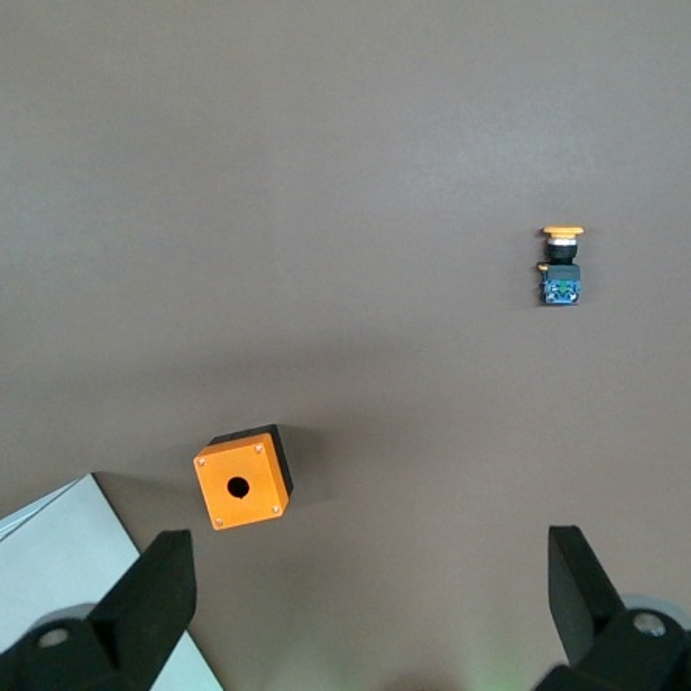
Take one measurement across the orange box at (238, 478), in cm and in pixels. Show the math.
True size ≈ 8.6 cm
Opposite edges: (201, 488), (287, 467)
Size in the image = √((287 - 201)² + (488 - 467)²) = 89 px
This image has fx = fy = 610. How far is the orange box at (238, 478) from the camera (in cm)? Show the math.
Depth = focal length · true size / size in the image = 610 · 8.6 / 89 = 58.9 cm
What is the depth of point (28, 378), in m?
0.64
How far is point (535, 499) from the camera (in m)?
0.66
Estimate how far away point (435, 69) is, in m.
0.59
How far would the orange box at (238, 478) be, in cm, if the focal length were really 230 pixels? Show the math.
Depth = focal length · true size / size in the image = 230 · 8.6 / 89 = 22.2 cm
